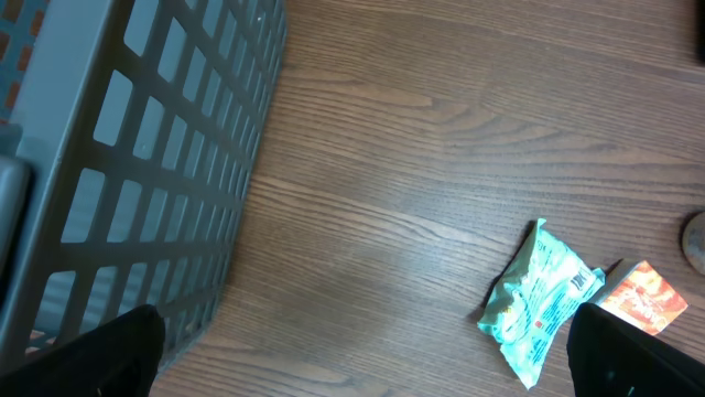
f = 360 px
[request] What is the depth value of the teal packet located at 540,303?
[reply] About 30.6 centimetres from the camera.
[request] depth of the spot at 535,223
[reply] It's 34.5 centimetres away.
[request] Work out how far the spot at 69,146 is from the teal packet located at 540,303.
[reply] Straight line: 33.3 centimetres.
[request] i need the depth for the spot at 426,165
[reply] Roughly 35.7 centimetres from the viewpoint.
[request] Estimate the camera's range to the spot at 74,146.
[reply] Roughly 10.4 centimetres.
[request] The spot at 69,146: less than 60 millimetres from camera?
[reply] no
